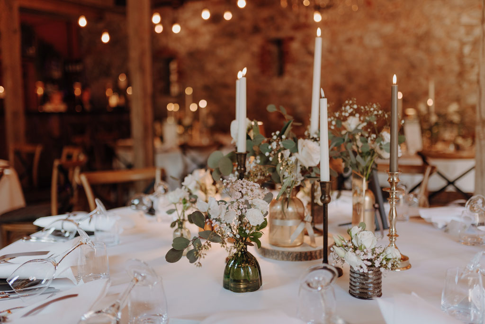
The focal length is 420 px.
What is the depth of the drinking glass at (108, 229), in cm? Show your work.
Opposite edges: (106, 212), (106, 246)
Real span ≈ 11.7 cm
Span in the image = 246 - 212 = 34 px
Depth = focal length * real span / span in the image = 420 * 11.7 / 34 = 144.5 cm
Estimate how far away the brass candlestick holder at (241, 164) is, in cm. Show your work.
Opposite edges: (241, 152), (240, 179)
Real span ≈ 7.5 cm
Span in the image = sqrt((241 - 240)^2 + (179 - 152)^2) = 27 px
Depth = focal length * real span / span in the image = 420 * 7.5 / 27 = 116.7 cm
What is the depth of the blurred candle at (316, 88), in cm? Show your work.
Opposite edges: (318, 27), (314, 136)
Real span ≈ 33.4 cm
Span in the image = sqrt((318 - 314)^2 + (136 - 27)^2) = 109 px
Depth = focal length * real span / span in the image = 420 * 33.4 / 109 = 128.7 cm
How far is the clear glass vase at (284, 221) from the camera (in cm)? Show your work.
Opposite edges: (294, 188), (294, 247)
Real span ≈ 16.9 cm
Span in the image = 247 - 188 = 59 px
Depth = focal length * real span / span in the image = 420 * 16.9 / 59 = 120.3 cm
